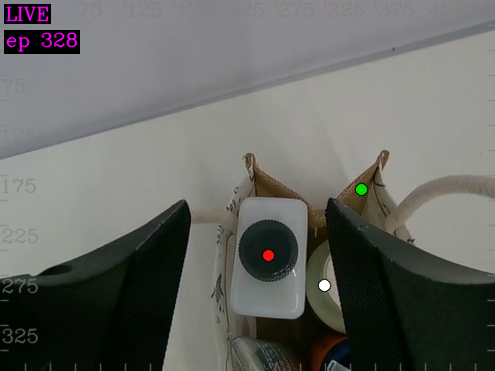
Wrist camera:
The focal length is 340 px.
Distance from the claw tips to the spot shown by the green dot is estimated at 12.1 cm.
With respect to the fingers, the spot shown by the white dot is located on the right.
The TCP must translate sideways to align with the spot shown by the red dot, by 0.6 cm right.
